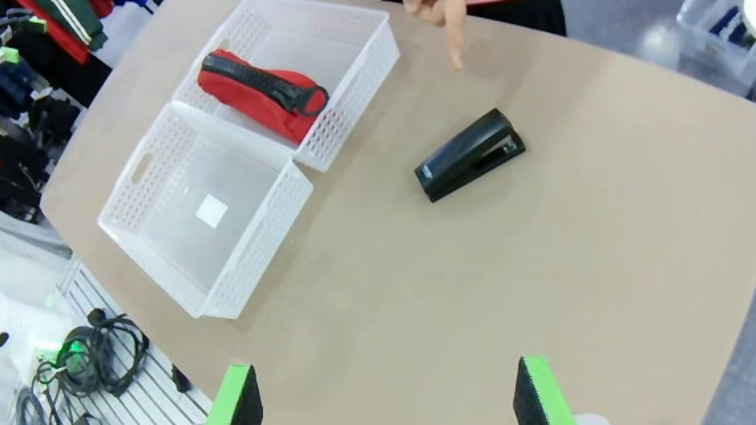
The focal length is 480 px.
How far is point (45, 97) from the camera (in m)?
2.867
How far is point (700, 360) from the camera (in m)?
0.366
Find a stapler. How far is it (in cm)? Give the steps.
Location: (472, 154)
Endpoints: (423, 186), (511, 127)
Apparent span = sqrt((511 - 423)^2 + (186 - 127)^2) = 106 px
Physical span ≈ 11.0 cm
Depth = focal length * physical span / apparent span = 480 * 11.0 / 106 = 49.8 cm
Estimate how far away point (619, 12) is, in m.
1.515
